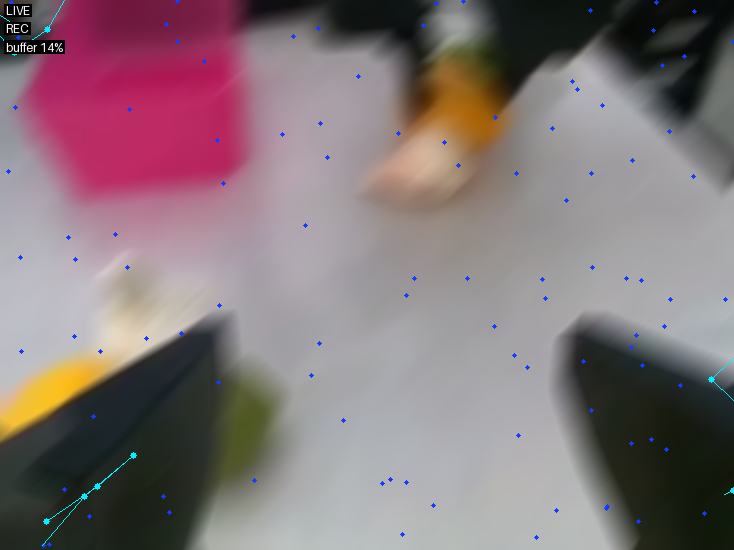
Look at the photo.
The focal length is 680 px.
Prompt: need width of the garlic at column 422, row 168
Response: 4.9cm

